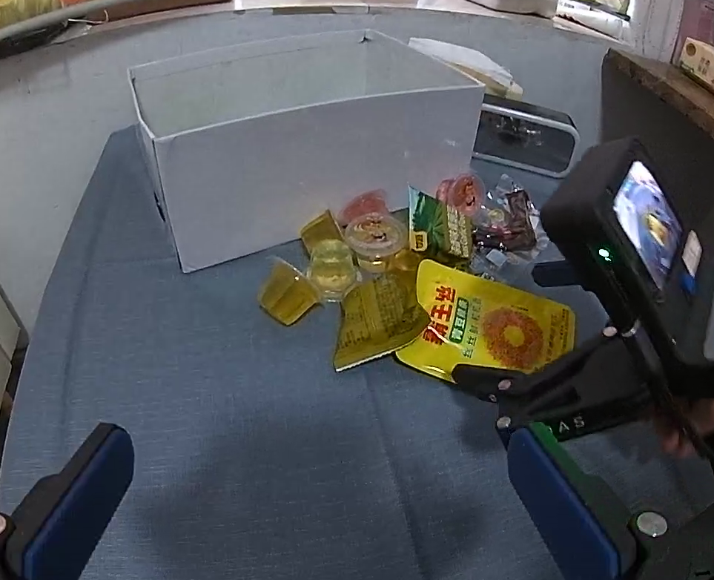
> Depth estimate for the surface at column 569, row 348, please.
approx. 11.6 inches
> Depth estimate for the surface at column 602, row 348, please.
approx. 7.9 inches
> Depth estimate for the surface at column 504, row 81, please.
approx. 19.1 inches
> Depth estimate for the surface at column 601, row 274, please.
approx. 6.9 inches
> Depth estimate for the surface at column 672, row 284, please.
approx. 6.9 inches
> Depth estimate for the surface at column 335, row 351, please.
approx. 12.0 inches
